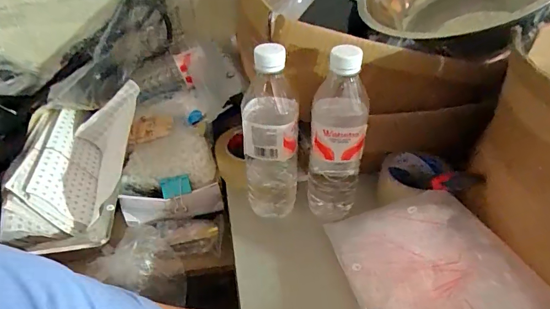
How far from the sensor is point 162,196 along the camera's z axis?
1.888 ft

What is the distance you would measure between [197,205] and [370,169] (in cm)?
27.3

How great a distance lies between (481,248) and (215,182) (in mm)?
369

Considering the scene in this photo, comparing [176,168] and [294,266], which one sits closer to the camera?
[294,266]

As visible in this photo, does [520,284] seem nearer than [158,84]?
Yes

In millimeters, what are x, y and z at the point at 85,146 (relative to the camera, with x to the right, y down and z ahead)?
(-319, -13, 652)

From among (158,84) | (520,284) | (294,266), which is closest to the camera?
(520,284)

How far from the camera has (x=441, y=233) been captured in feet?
1.382

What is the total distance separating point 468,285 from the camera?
0.391 m

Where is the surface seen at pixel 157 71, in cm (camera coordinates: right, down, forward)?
(-20.7, -14.5, 68.8)

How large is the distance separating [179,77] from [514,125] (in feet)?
1.722

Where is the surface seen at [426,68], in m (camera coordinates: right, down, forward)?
(0.187, -0.105, 0.482)

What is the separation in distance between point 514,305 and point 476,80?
291 millimetres

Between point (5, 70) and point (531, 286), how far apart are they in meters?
0.816

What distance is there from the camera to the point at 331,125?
16.71 inches

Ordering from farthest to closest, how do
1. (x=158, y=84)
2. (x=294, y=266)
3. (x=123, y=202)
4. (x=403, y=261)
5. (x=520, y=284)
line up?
(x=158, y=84)
(x=123, y=202)
(x=294, y=266)
(x=403, y=261)
(x=520, y=284)

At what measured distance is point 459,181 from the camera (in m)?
0.434

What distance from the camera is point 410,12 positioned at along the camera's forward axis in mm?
575

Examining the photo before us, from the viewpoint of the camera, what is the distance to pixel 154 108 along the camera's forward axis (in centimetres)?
66.8

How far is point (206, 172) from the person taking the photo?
1.958 feet

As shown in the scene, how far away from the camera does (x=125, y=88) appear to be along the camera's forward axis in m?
0.641

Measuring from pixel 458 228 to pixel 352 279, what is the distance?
129 millimetres

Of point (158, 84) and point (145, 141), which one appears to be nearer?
point (145, 141)
